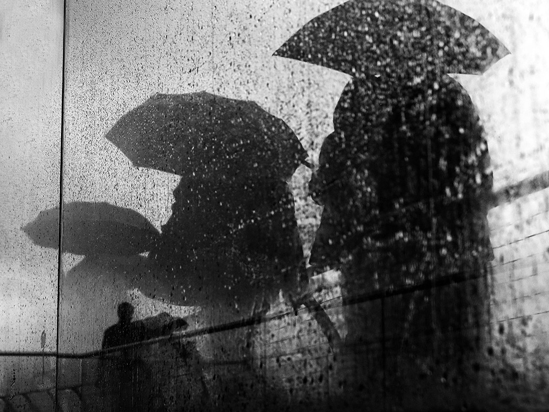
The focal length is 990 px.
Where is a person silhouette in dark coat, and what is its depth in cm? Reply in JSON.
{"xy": [408, 209], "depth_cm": 394.7}
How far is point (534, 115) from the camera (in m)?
3.635
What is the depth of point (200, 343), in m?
4.918
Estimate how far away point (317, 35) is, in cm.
445.9
